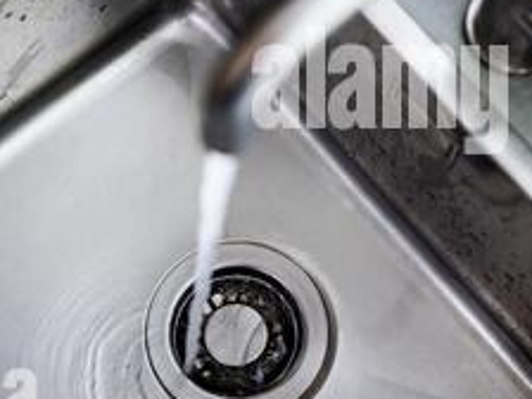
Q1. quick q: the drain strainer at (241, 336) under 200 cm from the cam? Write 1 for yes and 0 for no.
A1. 1

